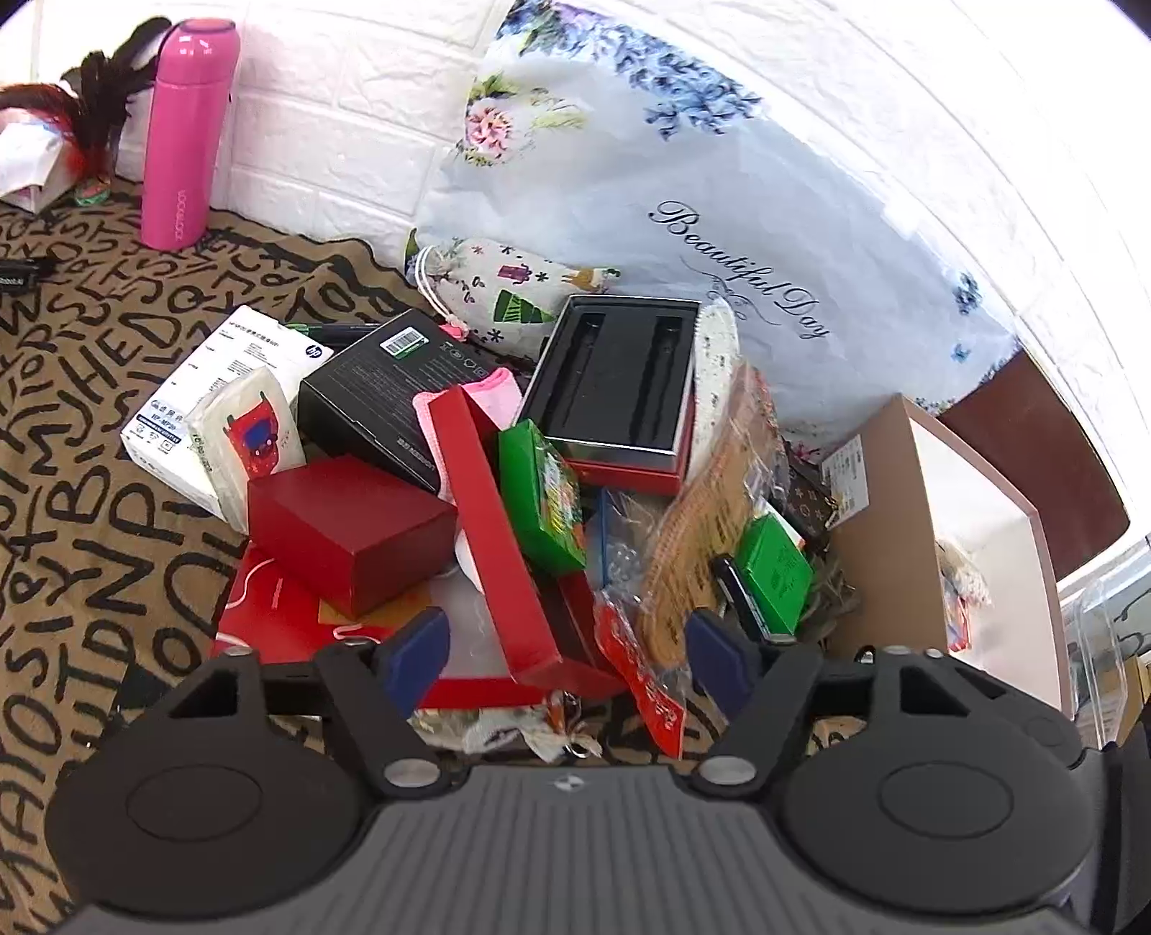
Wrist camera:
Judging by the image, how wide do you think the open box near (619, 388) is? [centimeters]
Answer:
9.6 centimeters
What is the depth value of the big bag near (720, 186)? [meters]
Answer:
0.301 meters
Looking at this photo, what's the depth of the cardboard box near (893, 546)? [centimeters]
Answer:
34.4 centimeters
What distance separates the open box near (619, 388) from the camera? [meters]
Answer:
0.311 meters
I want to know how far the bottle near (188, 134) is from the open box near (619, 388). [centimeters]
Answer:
36.8 centimeters
